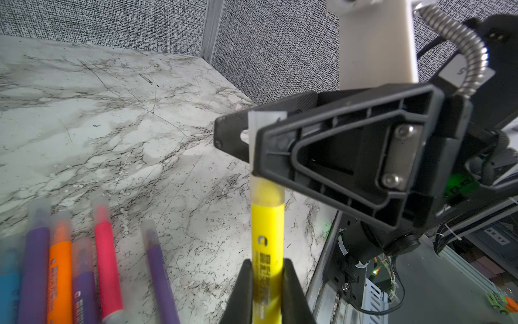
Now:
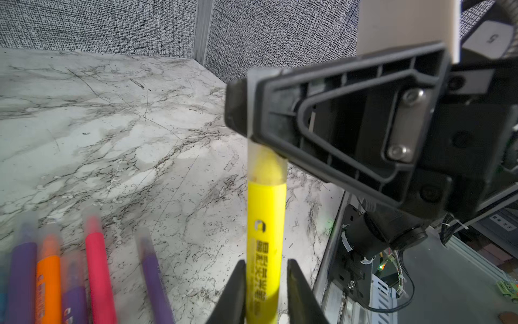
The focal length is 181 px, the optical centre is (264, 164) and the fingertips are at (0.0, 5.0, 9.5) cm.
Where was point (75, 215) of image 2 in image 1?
[85, 204]
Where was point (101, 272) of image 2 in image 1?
[109, 260]
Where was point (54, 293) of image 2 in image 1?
[65, 276]
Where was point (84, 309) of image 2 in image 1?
[92, 293]
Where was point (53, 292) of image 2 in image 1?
[65, 275]
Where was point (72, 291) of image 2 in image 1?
[82, 276]
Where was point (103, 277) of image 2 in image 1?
[111, 265]
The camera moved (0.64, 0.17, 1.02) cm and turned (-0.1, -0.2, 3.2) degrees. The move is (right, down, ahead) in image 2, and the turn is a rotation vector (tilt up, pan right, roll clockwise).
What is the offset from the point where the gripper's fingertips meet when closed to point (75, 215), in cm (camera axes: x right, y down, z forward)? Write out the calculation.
In image 1: (85, 204)
Lens distortion: small
With the camera's turn undone = (85, 204) rotated by (0.1, 0.2, -3.2) degrees = (89, 213)
Parallax in x = 89 - 75 = 14 px
Pixels from centre = 89 - 264 = -175 px
Depth = (focal length × move right - pixels from centre × move ahead) / parallax = (181 × 0.64 - (-175) × 1.02) / 14 = (115.84 - (-178.5)) / 14 = 294.34 / 14 = 21.0 cm
Right of the camera ≈ -22.0 cm
Down from the camera ≈ 5.4 cm
From the fingertips = (right, down, depth) - fingertips = (-22.0, 5.4, 21.0) - (0.0, 5.0, 9.5) = (-22.0, 0.4, 11.5) cm
Between the fingers? no
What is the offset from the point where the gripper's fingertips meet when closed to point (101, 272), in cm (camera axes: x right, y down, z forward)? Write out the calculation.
In image 1: (109, 260)
Lens distortion: small
With the camera's turn undone = (109, 260) rotated by (0.1, 0.2, -3.2) degrees = (116, 268)
Parallax in x = 116 - 101 = 15 px
Pixels from centre = 116 - 264 = -148 px
Depth = (focal length × move right - pixels from centre × move ahead) / parallax = (181 × 0.64 - (-148) × 1.02) / 15 = (115.84 - (-150.96)) / 15 = 266.8 / 15 = 17.8 cm
Right of the camera ≈ -16.2 cm
Down from the camera ≈ 9.9 cm
From the fingertips = (right, down, depth) - fingertips = (-16.2, 9.9, 17.8) - (0.0, 5.0, 9.5) = (-16.2, 4.9, 8.3) cm
Between the fingers? no
